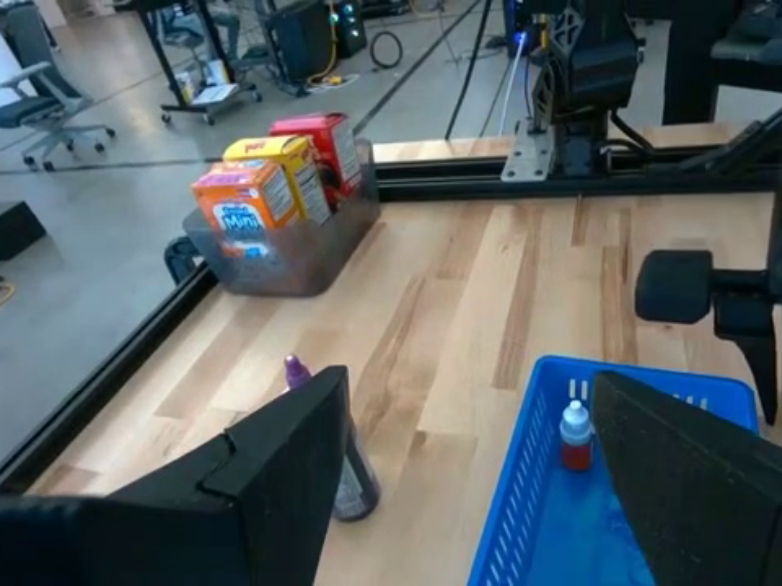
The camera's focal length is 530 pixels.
(1) Looking at a see-through print of this image from the printed side, is the small orange-filled bottle near <575, 425> to the left or right of the purple bottle near <359, 482>?
[1] right [2] left
Solution: [1] right
(2) From the wrist camera's view, which side of the purple bottle near <359, 482> faces away from the gripper: right or left?
[1] left [2] right
Solution: [1] left
(3) Suppose the blue perforated plastic tray near <557, 539> gets nudged to the right in the picture; would it end up more centred?
[1] no [2] yes
Solution: [1] no
